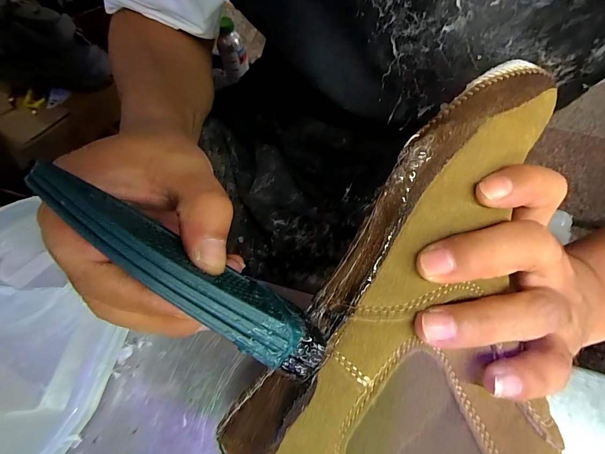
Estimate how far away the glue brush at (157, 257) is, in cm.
13.2
